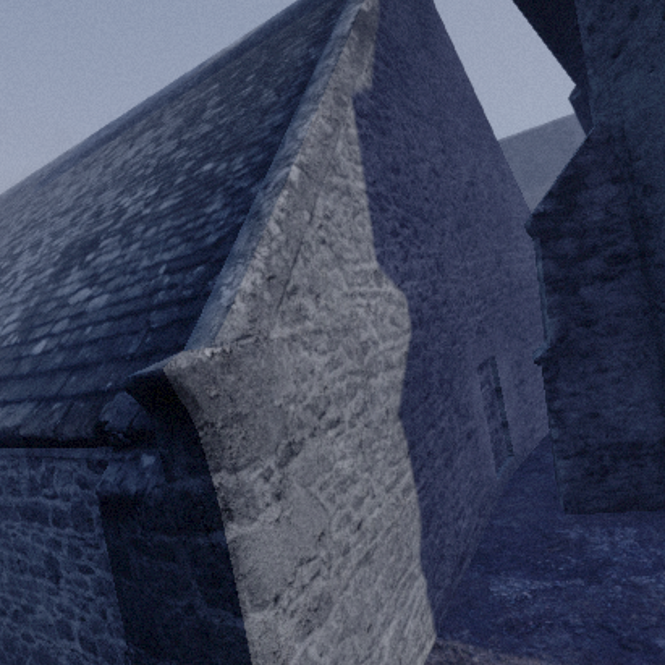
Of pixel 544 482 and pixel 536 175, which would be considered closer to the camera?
pixel 544 482

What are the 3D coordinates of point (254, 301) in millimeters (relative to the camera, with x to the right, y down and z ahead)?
(-537, -211, 3451)

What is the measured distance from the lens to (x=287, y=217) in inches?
158

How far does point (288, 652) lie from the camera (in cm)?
318

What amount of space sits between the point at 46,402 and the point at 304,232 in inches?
109

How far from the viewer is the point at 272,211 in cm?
394

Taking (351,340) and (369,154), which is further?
(369,154)

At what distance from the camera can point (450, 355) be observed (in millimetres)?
7279

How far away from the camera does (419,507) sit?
544 centimetres

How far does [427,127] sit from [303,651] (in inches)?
281

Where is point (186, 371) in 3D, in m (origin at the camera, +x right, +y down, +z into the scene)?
(-0.81, 0.21, 2.76)

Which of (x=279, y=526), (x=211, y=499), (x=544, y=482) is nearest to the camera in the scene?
(x=211, y=499)

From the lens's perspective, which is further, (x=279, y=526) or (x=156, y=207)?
(x=156, y=207)

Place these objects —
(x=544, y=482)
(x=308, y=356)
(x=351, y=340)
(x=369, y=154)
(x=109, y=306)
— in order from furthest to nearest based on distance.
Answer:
(x=544, y=482)
(x=369, y=154)
(x=109, y=306)
(x=351, y=340)
(x=308, y=356)

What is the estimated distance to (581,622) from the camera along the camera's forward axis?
17.5 feet

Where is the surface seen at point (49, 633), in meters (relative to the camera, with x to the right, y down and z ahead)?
(-2.82, 2.99, 4.84)

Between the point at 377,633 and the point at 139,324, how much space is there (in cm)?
324

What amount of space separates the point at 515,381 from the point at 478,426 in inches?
102

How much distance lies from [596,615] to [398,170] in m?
5.14

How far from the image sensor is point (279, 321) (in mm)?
3599

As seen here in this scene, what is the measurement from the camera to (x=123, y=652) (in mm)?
4210

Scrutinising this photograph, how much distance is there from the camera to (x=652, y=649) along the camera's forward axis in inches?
191

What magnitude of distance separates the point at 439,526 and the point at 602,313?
362cm
